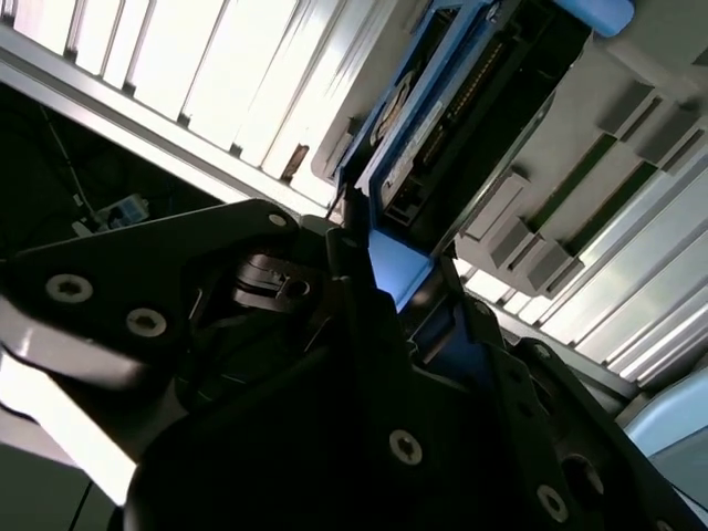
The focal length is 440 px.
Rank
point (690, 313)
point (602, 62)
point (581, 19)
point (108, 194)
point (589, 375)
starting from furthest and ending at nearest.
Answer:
point (108, 194) → point (589, 375) → point (690, 313) → point (602, 62) → point (581, 19)

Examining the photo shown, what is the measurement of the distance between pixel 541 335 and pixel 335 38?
0.282 m

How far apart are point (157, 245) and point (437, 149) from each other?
3.22 inches

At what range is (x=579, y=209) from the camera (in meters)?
0.305

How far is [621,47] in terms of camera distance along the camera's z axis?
0.138 meters

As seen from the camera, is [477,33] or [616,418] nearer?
[477,33]

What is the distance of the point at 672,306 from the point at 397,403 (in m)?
0.378

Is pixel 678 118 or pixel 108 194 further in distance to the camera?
pixel 108 194

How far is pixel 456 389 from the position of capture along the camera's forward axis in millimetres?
90

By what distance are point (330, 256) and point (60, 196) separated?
1390 mm

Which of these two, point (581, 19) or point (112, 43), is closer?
point (581, 19)

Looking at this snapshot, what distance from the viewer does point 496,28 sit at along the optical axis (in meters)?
0.116

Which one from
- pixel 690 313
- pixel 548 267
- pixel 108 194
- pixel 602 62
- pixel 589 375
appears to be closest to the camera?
pixel 602 62

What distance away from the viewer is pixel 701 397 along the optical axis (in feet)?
1.146

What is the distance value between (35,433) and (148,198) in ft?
4.164

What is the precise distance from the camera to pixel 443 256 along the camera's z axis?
0.135 m

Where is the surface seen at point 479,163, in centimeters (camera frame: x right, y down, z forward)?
(3.6, -2.8, 12.3)

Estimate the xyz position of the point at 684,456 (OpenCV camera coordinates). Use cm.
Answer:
(29.5, 17.2, 38.5)

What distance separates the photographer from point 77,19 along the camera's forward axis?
0.889 feet

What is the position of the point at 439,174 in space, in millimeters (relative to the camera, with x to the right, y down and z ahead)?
(26, -26, 128)

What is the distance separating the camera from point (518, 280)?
0.334 meters

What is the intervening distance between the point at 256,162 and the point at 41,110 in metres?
1.127

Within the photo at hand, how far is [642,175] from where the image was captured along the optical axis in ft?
0.945
